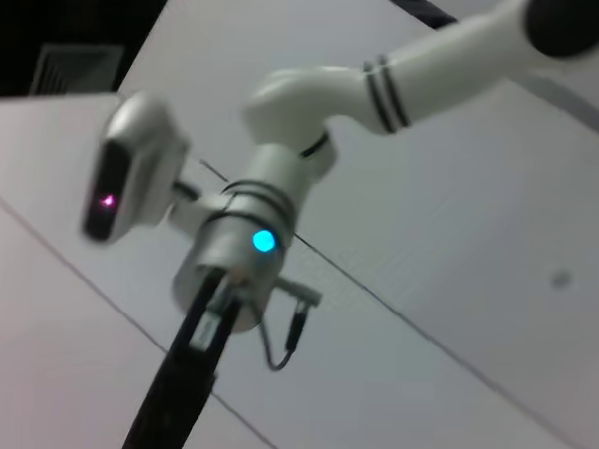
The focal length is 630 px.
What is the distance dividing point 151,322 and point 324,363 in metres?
0.21

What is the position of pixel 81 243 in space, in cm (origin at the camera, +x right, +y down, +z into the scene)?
(-26.1, 2.2, 75.2)

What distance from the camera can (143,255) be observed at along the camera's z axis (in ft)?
2.57

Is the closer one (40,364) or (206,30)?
(40,364)

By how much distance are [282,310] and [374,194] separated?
0.836 ft

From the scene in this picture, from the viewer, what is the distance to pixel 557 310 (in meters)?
0.86

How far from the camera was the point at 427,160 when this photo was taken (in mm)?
924

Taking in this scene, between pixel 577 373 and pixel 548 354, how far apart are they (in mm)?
41

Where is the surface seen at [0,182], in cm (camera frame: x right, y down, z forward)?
(-36.9, -5.2, 77.9)

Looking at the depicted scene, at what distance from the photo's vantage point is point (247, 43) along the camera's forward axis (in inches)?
41.44

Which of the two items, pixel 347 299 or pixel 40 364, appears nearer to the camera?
pixel 40 364

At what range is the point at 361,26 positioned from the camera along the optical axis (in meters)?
0.96

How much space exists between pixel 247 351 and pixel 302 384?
0.236ft

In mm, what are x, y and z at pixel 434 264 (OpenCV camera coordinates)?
(195, 58, 913)

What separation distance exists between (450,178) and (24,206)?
572mm

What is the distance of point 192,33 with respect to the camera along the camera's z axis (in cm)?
110.1

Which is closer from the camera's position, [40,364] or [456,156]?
[40,364]

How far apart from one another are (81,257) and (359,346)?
1.178 ft

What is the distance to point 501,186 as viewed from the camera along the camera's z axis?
2.912ft

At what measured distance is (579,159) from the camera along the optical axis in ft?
2.81

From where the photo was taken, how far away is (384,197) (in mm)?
944
